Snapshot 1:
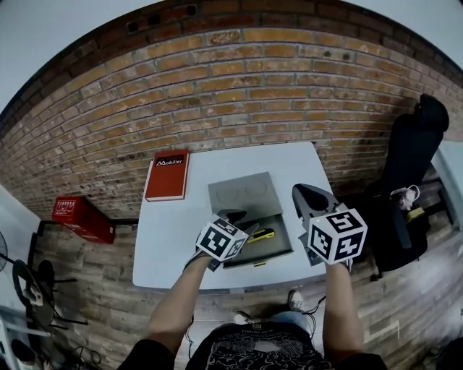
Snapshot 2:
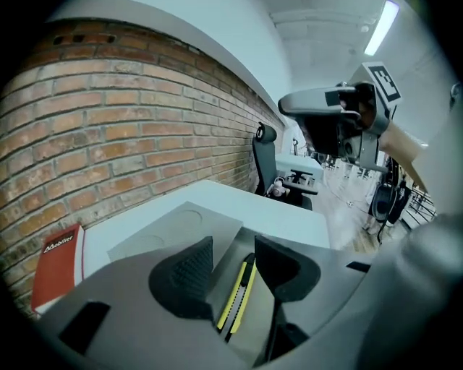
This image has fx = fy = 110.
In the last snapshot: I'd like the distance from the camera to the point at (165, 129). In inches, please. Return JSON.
{"answer_in": 14}
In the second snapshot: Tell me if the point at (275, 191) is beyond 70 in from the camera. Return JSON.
{"answer": false}
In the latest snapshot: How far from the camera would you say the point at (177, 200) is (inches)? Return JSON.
{"answer_in": 16}
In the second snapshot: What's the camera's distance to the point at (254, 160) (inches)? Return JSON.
{"answer_in": 46}
